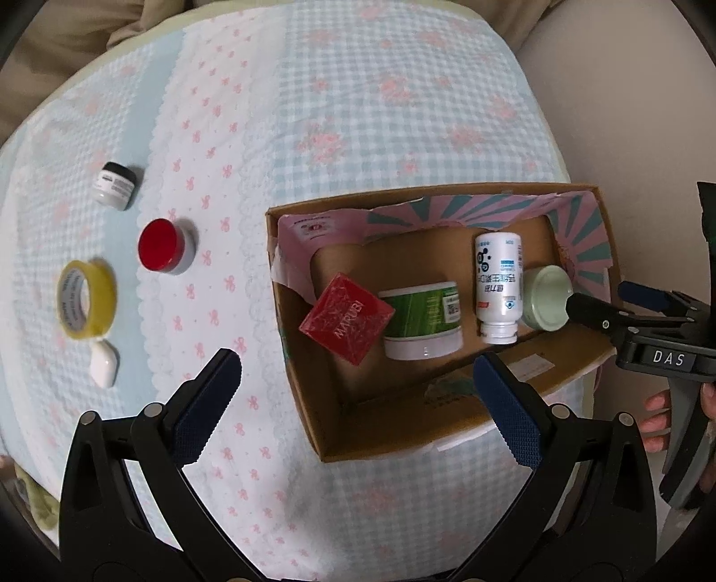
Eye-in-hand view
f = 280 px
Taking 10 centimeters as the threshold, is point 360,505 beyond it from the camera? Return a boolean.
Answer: True
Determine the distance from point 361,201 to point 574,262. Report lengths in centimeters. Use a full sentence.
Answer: distance from point 361,201 to point 574,262 is roughly 25.5 centimeters
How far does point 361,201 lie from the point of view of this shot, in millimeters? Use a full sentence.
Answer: From the viewpoint of this photo, point 361,201 is 167 millimeters away.
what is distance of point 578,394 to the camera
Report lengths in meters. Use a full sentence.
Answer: Looking through the camera, point 578,394 is about 0.259 meters away.
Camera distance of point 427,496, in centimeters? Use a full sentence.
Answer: From the lens, point 427,496 is about 23.3 centimeters away.
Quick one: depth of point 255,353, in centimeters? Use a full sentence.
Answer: The camera is separated from point 255,353 by 24.1 centimeters.
